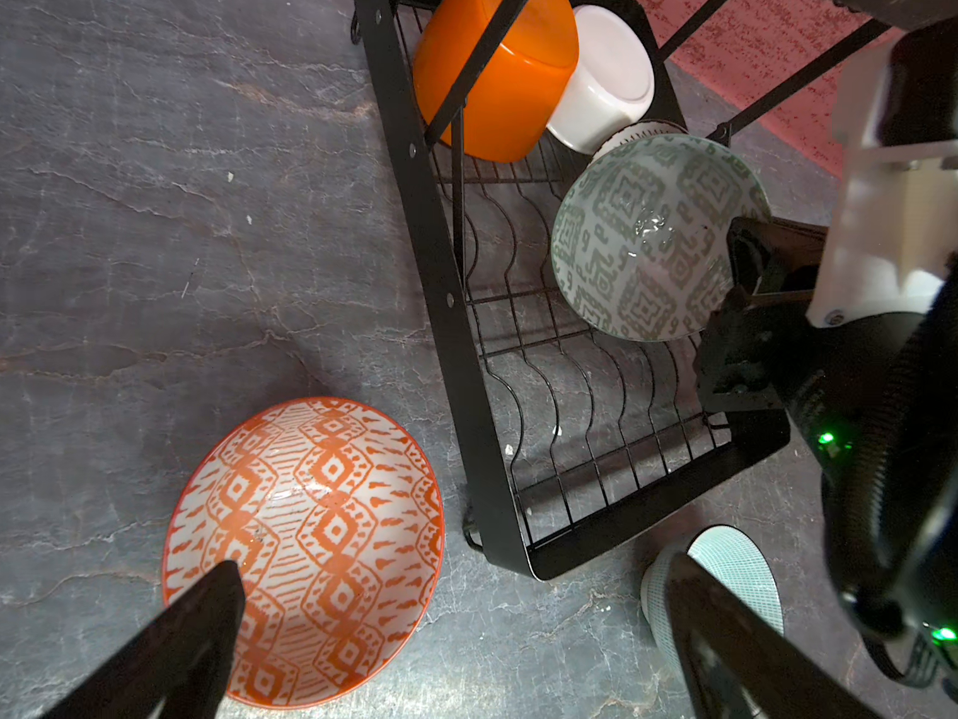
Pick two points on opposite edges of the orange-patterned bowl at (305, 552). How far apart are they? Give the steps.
True span: about 11.7 cm
Edge pixels: (231, 433), (386, 665)
Span in pixels = sqrt((386 - 231)^2 + (665 - 433)^2) = 279 px
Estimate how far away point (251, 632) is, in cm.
19.2
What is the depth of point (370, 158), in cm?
32.5
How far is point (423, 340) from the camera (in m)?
0.31
